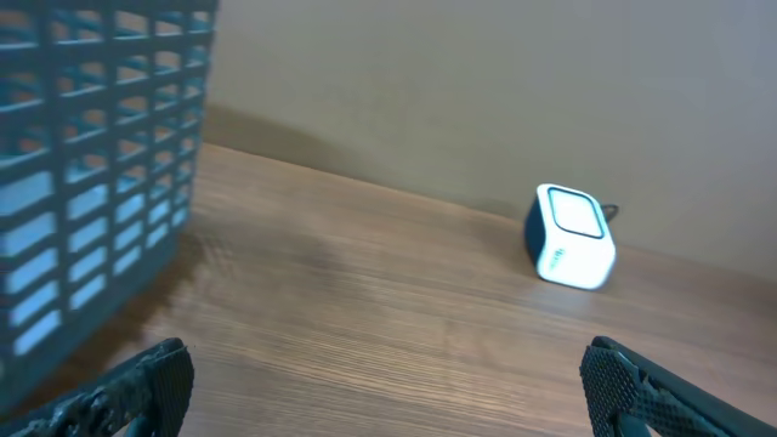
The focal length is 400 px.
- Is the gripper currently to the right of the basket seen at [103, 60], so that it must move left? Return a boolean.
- True
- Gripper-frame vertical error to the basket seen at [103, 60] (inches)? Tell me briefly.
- You'd move 2.3 inches up.
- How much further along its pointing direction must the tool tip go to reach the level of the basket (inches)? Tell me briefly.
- Around 5.5 inches to go.
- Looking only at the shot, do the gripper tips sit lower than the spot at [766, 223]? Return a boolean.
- True.
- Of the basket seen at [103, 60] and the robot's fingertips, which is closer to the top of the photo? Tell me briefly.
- The basket seen at [103, 60] is nearer the top of the photo than the robot's fingertips.
